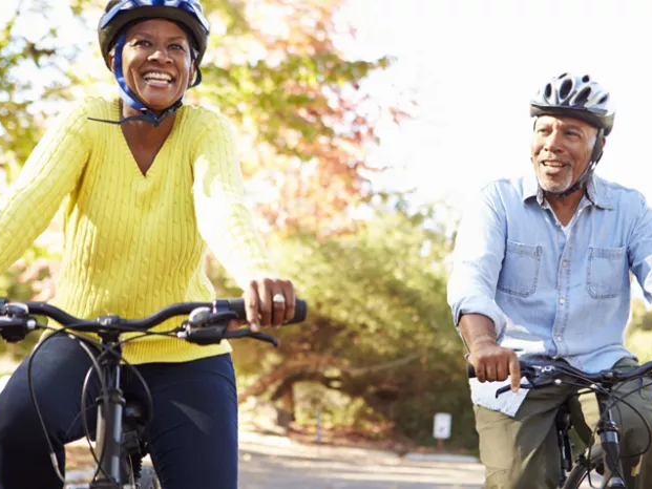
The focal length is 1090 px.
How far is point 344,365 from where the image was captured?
16.6 metres

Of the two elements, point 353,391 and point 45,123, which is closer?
point 45,123

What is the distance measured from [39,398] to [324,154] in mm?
10010

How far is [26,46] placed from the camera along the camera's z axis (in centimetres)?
902

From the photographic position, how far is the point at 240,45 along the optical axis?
11610 millimetres

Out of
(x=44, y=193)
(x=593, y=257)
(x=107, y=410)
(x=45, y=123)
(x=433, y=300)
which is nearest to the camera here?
(x=107, y=410)

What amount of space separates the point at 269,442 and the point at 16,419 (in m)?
13.3

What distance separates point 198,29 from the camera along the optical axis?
3425mm

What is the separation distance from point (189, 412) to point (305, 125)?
23.8 feet

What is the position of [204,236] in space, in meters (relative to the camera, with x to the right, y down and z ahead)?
(-0.35, -0.02, 3.17)

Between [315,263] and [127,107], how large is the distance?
1224 centimetres

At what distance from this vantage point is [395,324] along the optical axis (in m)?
16.3

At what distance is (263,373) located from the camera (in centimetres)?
1682

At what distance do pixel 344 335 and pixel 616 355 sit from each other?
495 inches

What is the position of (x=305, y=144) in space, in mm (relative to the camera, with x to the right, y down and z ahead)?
(-236, -1126, 12248)

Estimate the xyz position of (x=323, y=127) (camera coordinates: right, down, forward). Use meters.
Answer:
(-0.02, -1.15, 10.76)

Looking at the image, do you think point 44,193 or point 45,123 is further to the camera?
point 45,123

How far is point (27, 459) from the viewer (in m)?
2.91

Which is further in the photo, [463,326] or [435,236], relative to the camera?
[435,236]

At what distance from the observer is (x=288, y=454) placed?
14239 mm

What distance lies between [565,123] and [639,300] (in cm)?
1596

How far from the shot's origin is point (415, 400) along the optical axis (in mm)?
16840

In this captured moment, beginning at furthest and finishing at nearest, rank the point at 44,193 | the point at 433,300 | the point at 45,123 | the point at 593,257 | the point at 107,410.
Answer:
the point at 433,300
the point at 45,123
the point at 593,257
the point at 44,193
the point at 107,410
